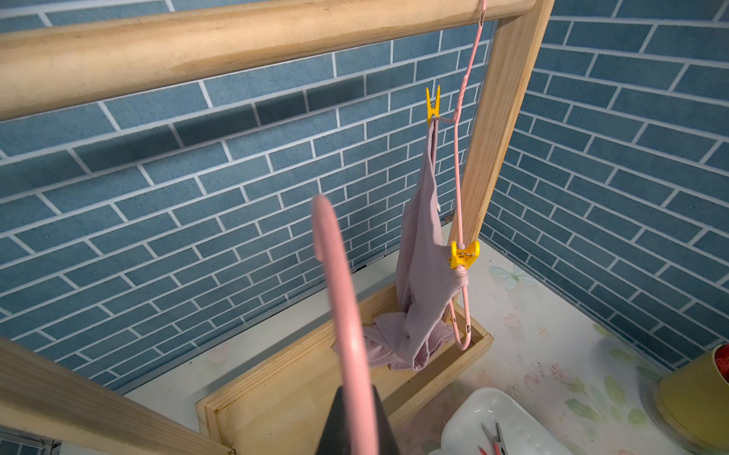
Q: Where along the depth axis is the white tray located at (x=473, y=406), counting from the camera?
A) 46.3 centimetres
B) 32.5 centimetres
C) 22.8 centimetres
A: A)
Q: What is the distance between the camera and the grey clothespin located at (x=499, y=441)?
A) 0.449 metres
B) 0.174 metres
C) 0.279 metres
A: A)
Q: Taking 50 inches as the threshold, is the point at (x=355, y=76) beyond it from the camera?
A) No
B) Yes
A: A)
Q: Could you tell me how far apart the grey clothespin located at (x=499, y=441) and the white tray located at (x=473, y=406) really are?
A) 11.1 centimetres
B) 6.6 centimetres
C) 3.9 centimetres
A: B)
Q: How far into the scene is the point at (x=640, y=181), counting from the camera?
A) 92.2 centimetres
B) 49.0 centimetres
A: B)
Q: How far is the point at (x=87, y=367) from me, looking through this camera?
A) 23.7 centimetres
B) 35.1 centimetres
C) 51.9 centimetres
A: C)
